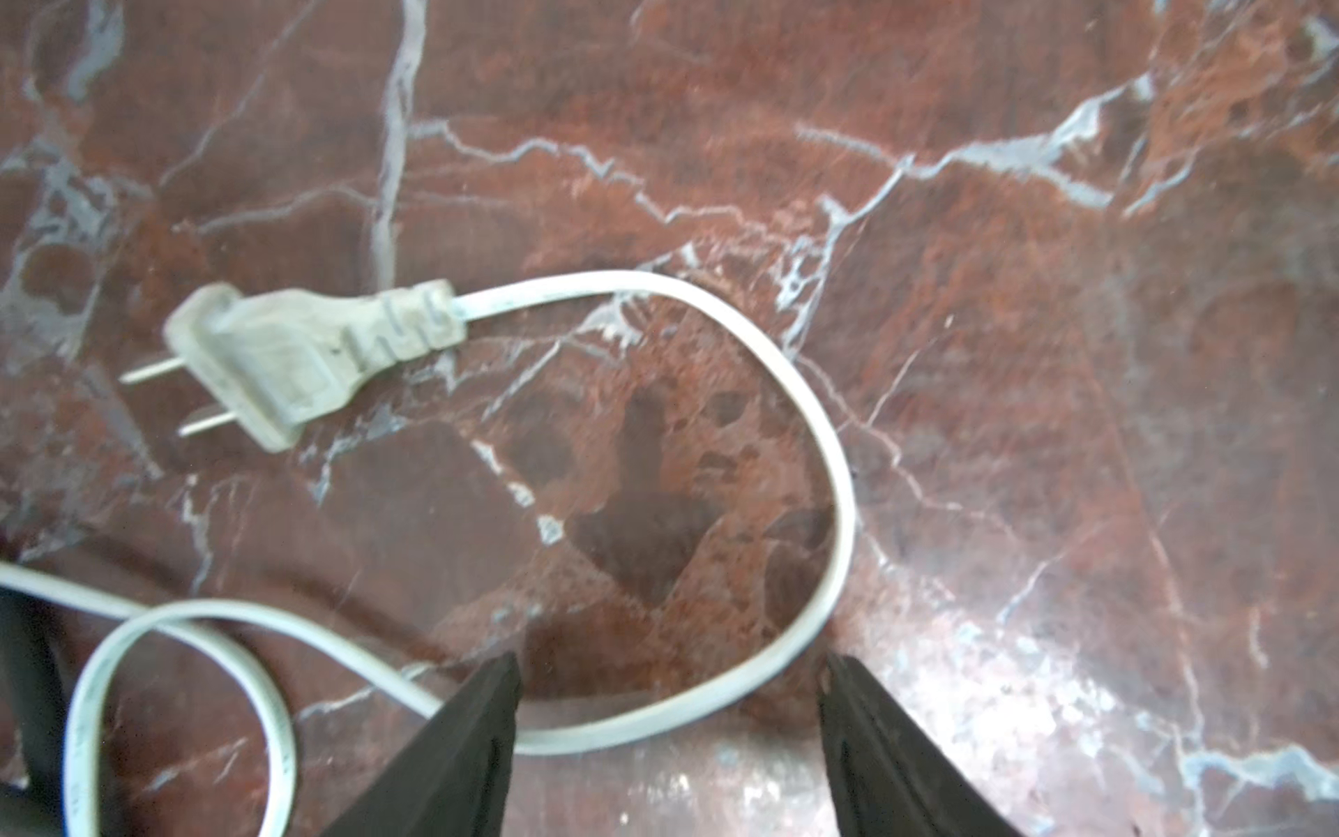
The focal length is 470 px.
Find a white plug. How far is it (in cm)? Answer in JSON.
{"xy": [281, 353], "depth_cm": 9.1}
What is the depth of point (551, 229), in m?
0.10
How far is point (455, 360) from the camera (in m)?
0.10
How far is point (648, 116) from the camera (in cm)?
9.7
